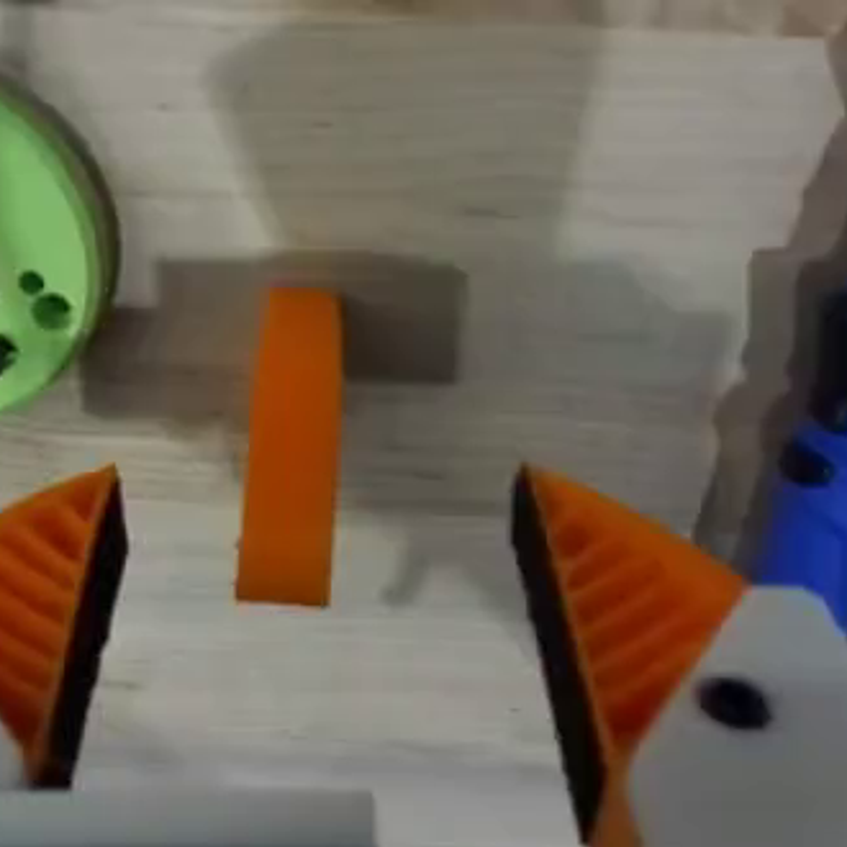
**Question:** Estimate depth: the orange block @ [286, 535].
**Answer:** 19.2 cm

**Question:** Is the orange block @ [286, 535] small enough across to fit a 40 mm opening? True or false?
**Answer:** true

